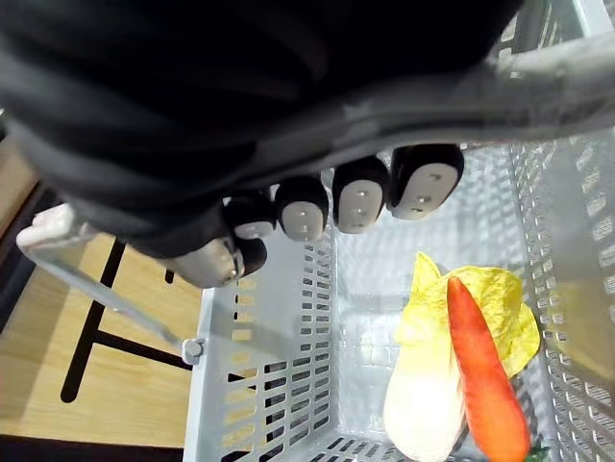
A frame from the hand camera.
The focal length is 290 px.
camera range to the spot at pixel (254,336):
233 mm
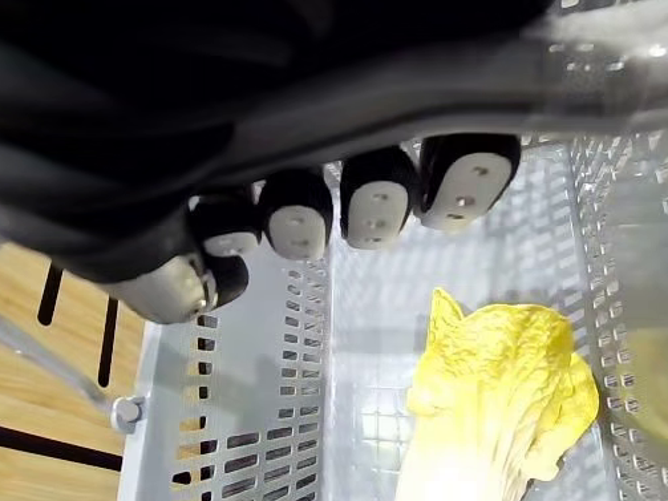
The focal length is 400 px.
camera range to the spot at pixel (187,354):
214 mm
